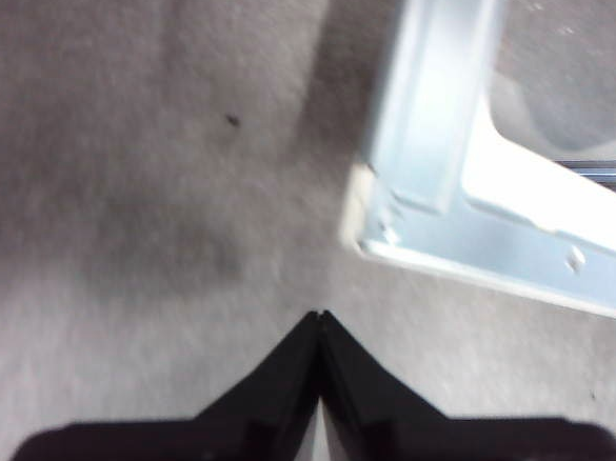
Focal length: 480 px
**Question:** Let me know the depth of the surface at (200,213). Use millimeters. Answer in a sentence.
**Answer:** Relative to the camera, the surface at (200,213) sits at a depth of 137 millimeters.

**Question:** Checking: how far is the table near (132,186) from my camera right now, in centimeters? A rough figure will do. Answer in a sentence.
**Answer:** The distance between the lens and the table near (132,186) is 13 centimeters.

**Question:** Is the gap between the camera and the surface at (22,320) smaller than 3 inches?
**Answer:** No.

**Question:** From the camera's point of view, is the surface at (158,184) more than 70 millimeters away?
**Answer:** Yes.

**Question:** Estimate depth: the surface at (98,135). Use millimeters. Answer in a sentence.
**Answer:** The camera sees the surface at (98,135) at a depth of 123 millimeters.

